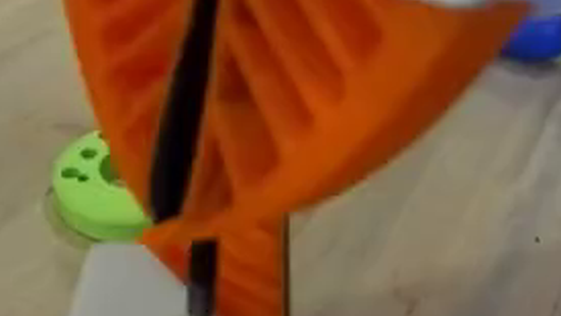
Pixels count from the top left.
For the spot at pixel x=313, y=241 versus the spot at pixel x=160, y=111, the deeper object is the spot at pixel x=313, y=241.
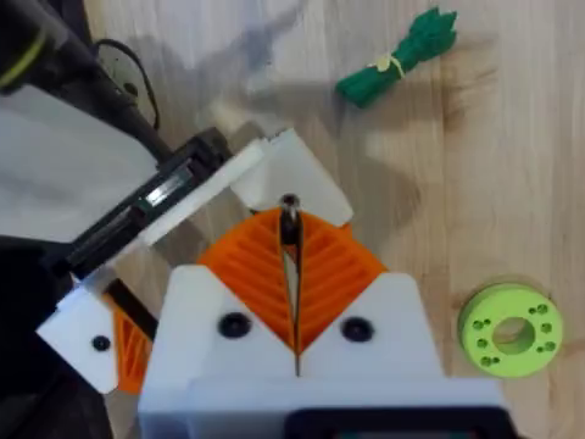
For the green vegetable at x=396, y=55 versus the thin dark screw at x=290, y=229, the deeper object is the green vegetable.
